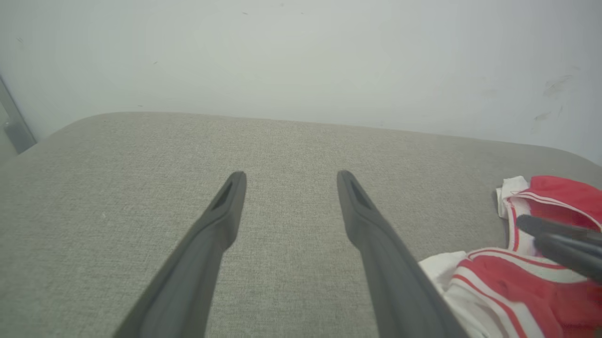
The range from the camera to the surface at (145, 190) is 245 millimetres.
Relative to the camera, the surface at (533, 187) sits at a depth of 264 millimetres.
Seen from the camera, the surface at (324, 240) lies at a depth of 216 millimetres.
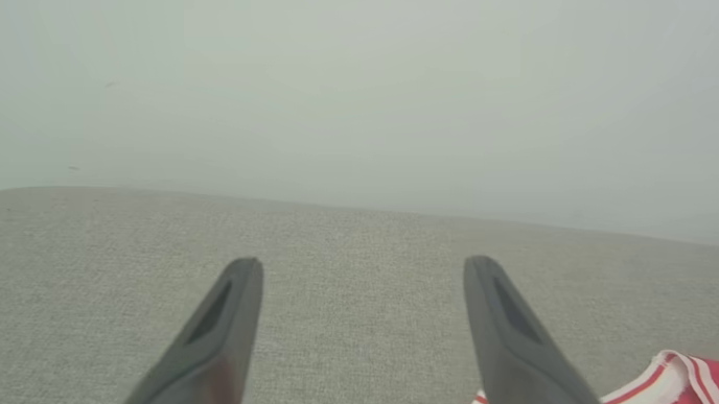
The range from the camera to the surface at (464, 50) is 565 millimetres.
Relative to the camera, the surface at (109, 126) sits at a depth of 622 millimetres.
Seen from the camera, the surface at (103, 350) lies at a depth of 290 millimetres.
